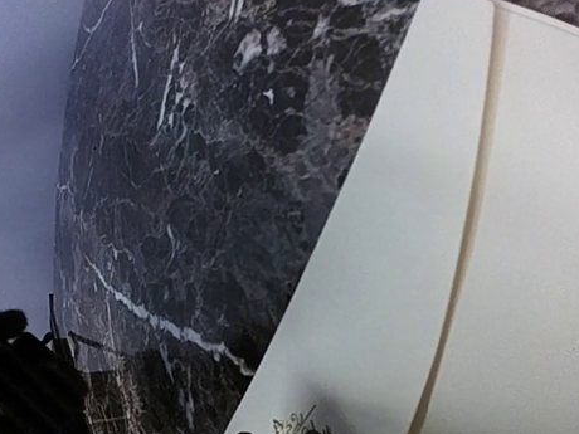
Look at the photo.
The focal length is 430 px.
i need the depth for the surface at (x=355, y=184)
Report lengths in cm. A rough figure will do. 9 centimeters.
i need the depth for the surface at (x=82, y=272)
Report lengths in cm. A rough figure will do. 35 centimeters.
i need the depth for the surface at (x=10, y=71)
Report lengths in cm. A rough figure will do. 48 centimeters.
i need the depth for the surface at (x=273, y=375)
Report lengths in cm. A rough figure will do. 11 centimeters.
